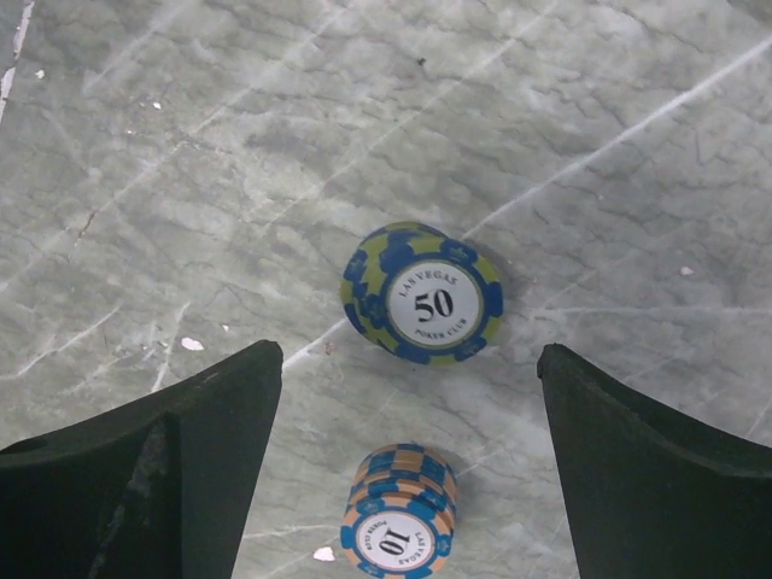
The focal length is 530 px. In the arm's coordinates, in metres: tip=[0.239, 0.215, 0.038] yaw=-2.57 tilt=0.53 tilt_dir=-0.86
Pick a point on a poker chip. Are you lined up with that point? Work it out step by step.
Poker chip: at (420, 284)
Going straight down, the gripper lands at: (411, 340)
Error right in the picture ≈ 0.002 m
Error up in the picture ≈ 0.018 m
Picture right, in the arm's axes = (cos(yaw), sin(yaw)) = (cos(-2.57), sin(-2.57)) = (-0.841, -0.541)
Picture up, in the arm's axes = (-sin(yaw), cos(yaw)) = (0.541, -0.841)
Move = error right * picture right + error up * picture up = 0.002 * (-0.841, -0.541) + 0.018 * (0.541, -0.841) = (0.008, -0.016) m
Goal = tip + move = (0.239, 0.215) + (0.008, -0.016) = (0.247, 0.199) m
Length of the move = sqrt(0.008^2 + (-0.016)^2) = 0.018 m
Lined up (within 0.02 m)? 0.018 < 0.02, so yes
